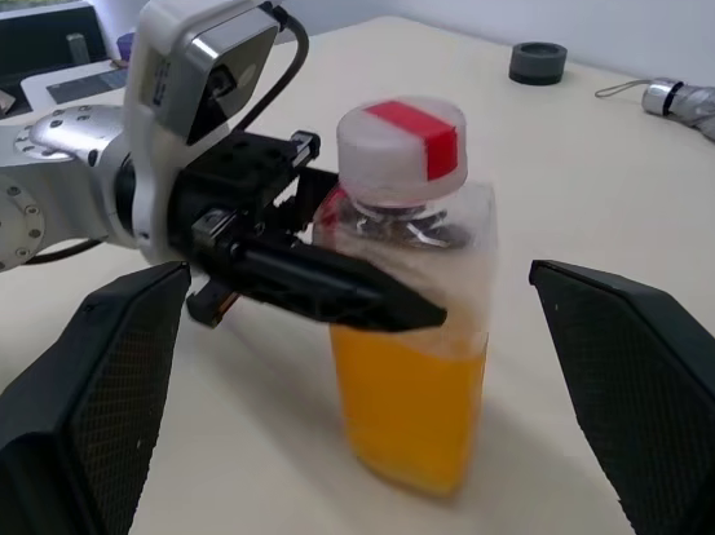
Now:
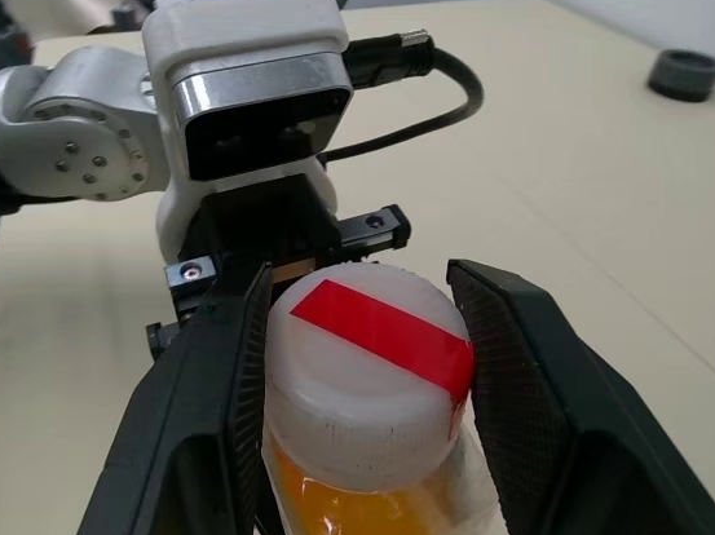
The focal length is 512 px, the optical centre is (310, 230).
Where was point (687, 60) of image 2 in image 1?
[536, 50]
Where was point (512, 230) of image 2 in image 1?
hidden
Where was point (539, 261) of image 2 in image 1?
hidden
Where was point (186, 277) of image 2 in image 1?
moved
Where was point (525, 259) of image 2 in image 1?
hidden
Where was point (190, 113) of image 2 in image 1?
moved
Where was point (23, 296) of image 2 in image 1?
out of view
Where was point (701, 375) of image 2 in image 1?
hidden
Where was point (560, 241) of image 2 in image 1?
hidden
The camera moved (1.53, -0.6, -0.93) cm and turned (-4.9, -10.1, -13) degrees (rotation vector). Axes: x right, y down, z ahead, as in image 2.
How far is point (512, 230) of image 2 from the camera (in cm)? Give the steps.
Same point in image 1: hidden, so can't triangulate
Depth ≈ 38.2 cm
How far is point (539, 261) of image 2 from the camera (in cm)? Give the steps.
Same point in image 1: hidden, so can't triangulate
Depth ≈ 35.8 cm
